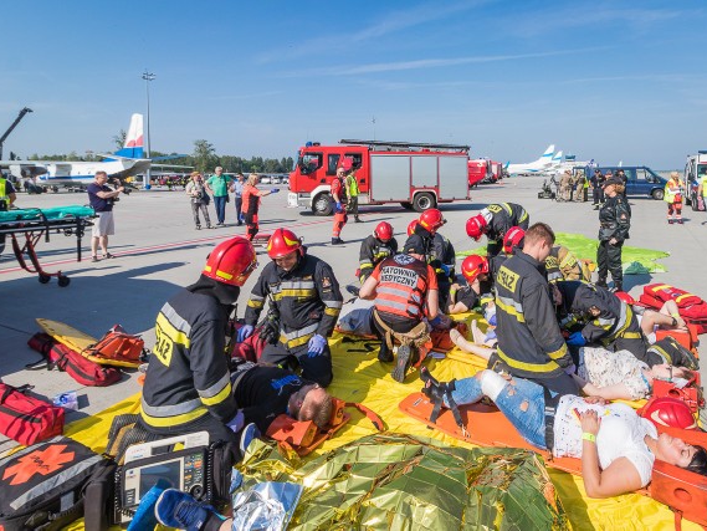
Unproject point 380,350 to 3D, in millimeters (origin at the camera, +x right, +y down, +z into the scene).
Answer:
(282, 867, 5018)

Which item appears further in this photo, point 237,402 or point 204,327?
point 237,402

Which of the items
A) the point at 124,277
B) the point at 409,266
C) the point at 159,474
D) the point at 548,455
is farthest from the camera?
the point at 124,277

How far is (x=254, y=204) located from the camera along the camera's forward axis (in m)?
12.0

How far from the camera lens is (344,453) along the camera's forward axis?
2555 mm

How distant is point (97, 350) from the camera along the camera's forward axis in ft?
15.3

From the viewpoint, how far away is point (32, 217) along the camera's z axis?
7221 millimetres

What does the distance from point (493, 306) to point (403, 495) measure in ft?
13.6

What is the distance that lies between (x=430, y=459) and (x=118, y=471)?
169 centimetres

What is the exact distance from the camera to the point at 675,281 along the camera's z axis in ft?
26.7

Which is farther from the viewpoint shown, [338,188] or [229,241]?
[338,188]

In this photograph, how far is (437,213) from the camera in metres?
6.45

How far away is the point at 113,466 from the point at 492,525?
2.06 meters

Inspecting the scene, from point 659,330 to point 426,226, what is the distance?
2.91 meters

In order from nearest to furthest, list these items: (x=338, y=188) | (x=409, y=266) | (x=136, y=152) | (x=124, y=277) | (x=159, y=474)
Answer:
(x=159, y=474) → (x=409, y=266) → (x=124, y=277) → (x=338, y=188) → (x=136, y=152)

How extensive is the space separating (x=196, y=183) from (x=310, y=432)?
43.0 ft

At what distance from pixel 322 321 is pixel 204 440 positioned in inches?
76.2

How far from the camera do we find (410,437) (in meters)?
2.81

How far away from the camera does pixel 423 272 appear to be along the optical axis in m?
4.76

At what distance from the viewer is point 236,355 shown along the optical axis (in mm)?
4771

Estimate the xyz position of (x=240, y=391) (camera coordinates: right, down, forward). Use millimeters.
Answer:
(-853, 948, 3717)

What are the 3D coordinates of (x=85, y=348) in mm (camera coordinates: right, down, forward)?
(-2568, 797, 4748)

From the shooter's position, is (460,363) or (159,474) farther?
(460,363)
